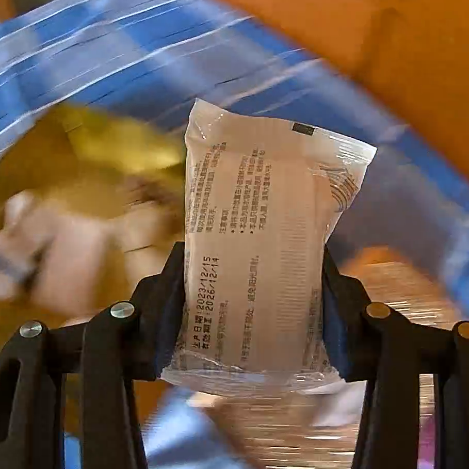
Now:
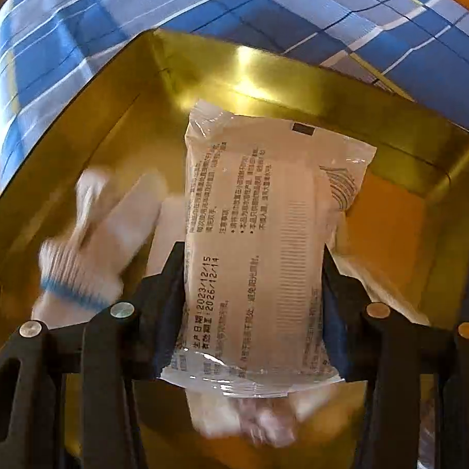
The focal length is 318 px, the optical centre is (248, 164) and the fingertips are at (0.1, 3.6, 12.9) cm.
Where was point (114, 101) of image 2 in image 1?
[46, 149]
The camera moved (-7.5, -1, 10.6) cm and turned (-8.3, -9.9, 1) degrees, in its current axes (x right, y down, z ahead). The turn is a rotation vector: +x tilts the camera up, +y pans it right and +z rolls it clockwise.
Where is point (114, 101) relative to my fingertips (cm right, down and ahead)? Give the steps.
Same point in image 1: (46, 149)
Lens distortion: too large to triangulate
Depth by eye ≈ 24.5 cm
Right of the camera ≈ -11.2 cm
Down from the camera ≈ -5.3 cm
Offset = (right, down, depth) - fingertips = (-11.2, -5.3, 24.5) - (0.1, 3.6, 12.9) = (-11.3, -8.9, 11.6) cm
Between the fingers? no
